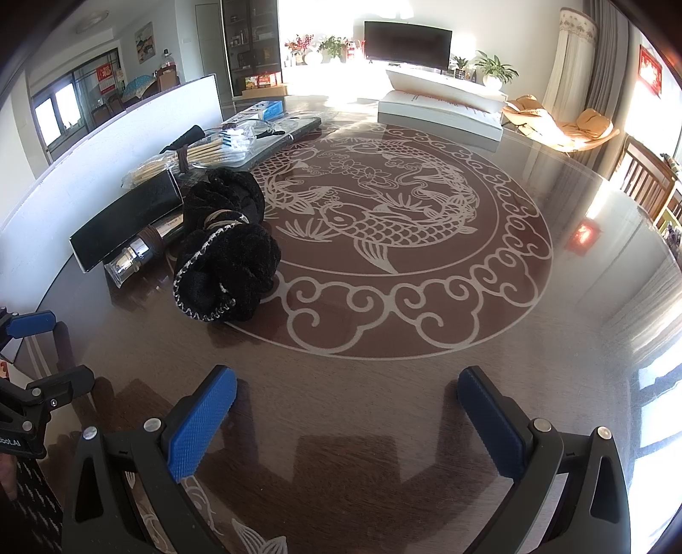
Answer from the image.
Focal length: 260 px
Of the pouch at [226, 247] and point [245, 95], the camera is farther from point [245, 95].
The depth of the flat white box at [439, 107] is 12.3 in.
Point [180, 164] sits 7.2 in from the camera.
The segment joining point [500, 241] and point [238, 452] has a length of 8.0 in.
